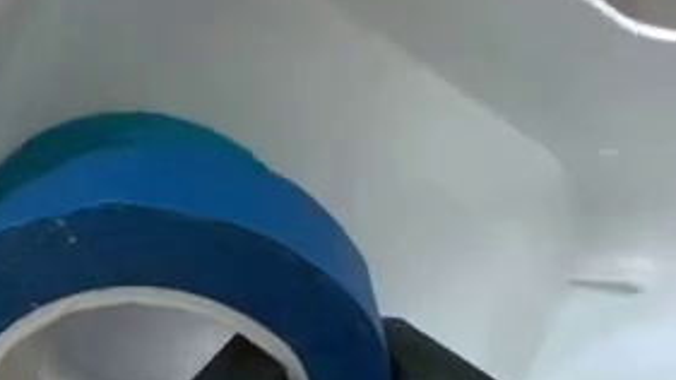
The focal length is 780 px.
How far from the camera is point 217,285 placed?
0.276 feet

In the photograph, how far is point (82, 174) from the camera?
93mm

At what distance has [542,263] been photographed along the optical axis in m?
0.170

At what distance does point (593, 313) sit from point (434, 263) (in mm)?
34

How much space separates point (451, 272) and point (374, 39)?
50 millimetres

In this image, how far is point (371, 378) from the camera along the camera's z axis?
0.088 meters

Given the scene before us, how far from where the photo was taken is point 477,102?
16.5cm

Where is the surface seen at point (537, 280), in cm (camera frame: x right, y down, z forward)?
(4.2, 1.9, 17.0)

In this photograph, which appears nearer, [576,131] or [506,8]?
[506,8]

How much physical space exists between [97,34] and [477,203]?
84mm

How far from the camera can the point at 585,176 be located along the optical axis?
0.553ft

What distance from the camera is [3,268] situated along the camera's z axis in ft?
0.272

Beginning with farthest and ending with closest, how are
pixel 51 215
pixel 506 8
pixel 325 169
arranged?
pixel 325 169 → pixel 506 8 → pixel 51 215

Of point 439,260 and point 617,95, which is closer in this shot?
point 617,95

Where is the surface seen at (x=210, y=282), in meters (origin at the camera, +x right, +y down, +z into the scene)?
(-0.014, 0.010, 0.084)

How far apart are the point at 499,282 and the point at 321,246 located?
3.36 inches

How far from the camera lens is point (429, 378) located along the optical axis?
8.4 centimetres

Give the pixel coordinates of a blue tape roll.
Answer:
(123,359)
